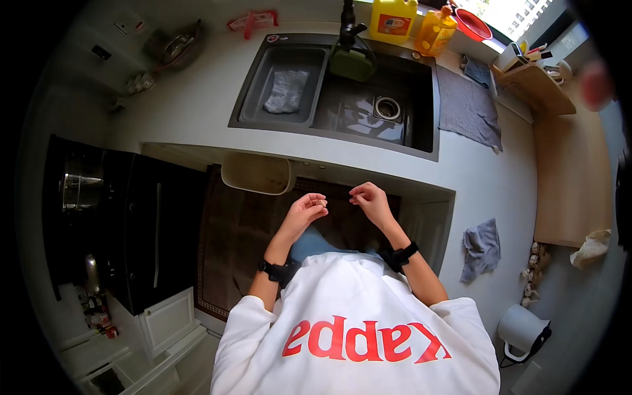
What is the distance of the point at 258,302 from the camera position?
34.2cm

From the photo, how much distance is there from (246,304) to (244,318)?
1.47 inches

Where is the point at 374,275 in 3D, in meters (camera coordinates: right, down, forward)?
(0.093, 0.135, 0.341)

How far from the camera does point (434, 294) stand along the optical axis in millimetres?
333

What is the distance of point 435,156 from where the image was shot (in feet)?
1.722

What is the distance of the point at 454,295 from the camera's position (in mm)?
506

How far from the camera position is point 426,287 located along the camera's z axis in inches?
13.43

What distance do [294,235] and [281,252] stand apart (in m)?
0.043

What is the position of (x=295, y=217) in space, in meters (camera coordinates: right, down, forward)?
(-0.056, 0.035, 0.408)

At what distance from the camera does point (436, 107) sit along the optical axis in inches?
21.02

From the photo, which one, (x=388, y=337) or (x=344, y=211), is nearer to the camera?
(x=388, y=337)

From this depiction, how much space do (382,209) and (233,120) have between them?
0.533m

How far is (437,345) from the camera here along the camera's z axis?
172mm

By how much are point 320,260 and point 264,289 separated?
0.464 ft

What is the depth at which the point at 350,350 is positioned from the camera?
7.44 inches

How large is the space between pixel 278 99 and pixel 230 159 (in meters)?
0.420

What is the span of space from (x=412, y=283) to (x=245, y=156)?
0.845 m

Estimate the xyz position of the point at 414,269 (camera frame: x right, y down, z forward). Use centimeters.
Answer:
(18.3, 13.9, 36.1)

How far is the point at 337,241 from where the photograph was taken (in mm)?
1281
